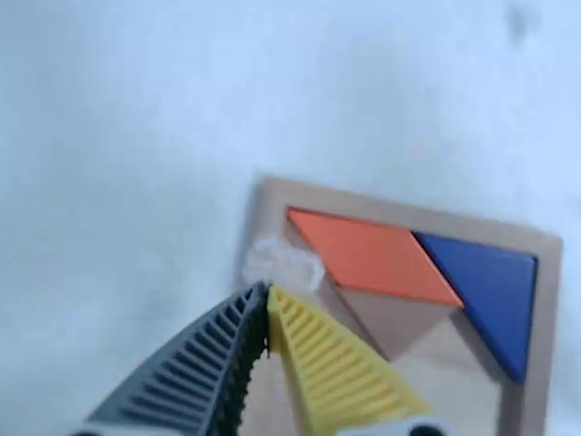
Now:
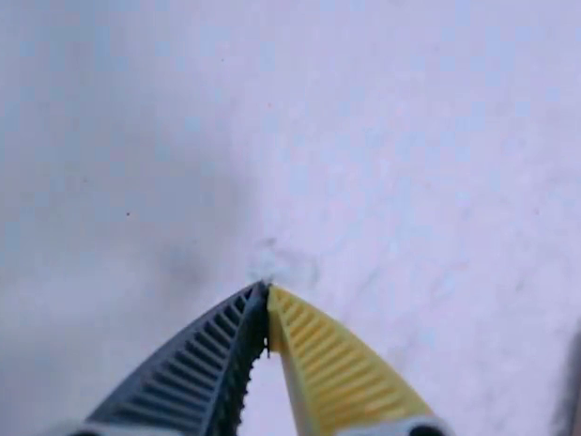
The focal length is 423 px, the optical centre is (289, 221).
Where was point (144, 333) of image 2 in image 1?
[87, 319]
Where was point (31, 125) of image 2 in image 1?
out of view
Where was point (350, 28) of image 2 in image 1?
[247, 30]
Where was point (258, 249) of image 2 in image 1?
[186, 231]
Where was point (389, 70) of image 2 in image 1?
[285, 61]
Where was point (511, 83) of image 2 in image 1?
[393, 60]
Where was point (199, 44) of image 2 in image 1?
[115, 58]
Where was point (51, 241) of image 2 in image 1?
out of view
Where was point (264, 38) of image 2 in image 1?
[172, 46]
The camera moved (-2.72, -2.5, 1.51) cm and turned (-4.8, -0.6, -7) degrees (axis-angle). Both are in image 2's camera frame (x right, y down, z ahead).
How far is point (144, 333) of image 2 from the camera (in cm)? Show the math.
Match in image 1: (87, 319)
Lens distortion: small
Corrected for the turn = (87, 319) rotated by (4.8, 0.6, 7) degrees = (87, 258)
Disparity in y = 258 - 333 = -75 px
Pixels from centre = 258 - 221 = 37 px
Depth = (focal length · move down - pixels from centre · move ahead) / disparity = (423 · (-2.5) - 37 · 1.51) / (-75) = (-1057.5 - 55.87) / (-75) = -1113.37 / (-75) = 14.8 cm
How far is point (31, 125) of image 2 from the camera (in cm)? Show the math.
Match in image 1: out of view, so can't triangulate
Estimated depth ≈ 14.8 cm
